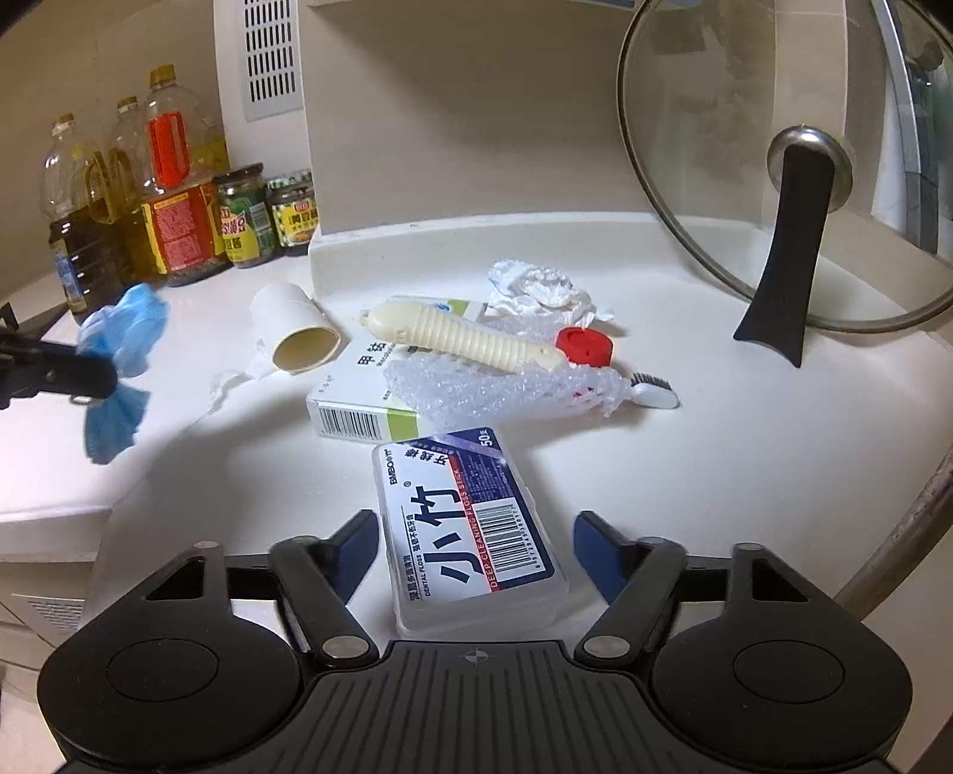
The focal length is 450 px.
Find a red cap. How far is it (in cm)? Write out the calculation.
Position in the image: (584, 345)
Endpoints: (556, 342), (612, 351)
Apparent size = sqrt((612 - 556)^2 + (351 - 342)^2) = 57 px
True size ≈ 3.1 cm
Distance = focal length * true size / apparent size = 450 * 3.1 / 57 = 24.5 cm
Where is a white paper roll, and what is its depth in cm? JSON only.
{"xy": [296, 337], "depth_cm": 28.4}
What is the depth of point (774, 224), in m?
0.379
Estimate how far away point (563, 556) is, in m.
0.168
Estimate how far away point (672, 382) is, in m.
0.257
